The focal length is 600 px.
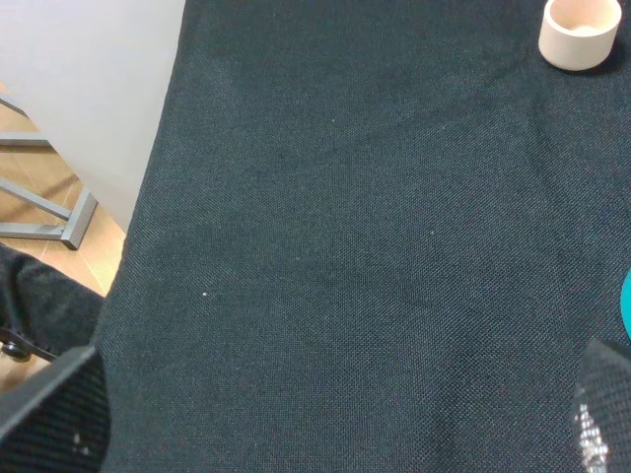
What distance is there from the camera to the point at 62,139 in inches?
32.51

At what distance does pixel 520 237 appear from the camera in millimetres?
390

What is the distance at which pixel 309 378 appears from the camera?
35.8 centimetres

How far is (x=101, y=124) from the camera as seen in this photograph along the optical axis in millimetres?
804

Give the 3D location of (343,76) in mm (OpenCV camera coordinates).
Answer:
(23, -128, 488)

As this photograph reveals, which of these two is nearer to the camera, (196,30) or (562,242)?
(562,242)

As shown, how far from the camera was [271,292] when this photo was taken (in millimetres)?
392

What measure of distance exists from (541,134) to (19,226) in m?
1.076

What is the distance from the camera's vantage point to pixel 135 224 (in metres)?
0.436

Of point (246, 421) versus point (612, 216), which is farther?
point (612, 216)

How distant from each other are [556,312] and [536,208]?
0.247 feet

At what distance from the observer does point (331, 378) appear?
35.6cm

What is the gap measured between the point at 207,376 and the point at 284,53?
28.3cm

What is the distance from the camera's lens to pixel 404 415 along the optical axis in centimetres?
33.9

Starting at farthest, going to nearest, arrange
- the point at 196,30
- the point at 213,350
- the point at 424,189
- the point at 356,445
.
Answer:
the point at 196,30 → the point at 424,189 → the point at 213,350 → the point at 356,445

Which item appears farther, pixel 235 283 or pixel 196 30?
pixel 196 30

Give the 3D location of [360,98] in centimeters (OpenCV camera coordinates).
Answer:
(3.6, -10.7, 47.3)

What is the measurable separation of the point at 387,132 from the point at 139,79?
1.364 ft

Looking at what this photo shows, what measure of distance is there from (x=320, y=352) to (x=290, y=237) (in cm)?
8.6

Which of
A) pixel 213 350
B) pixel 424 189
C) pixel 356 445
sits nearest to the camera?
pixel 356 445

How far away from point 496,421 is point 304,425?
0.350ft

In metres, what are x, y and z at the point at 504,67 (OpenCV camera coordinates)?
(0.147, -0.130, 0.470)

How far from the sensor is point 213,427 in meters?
0.350
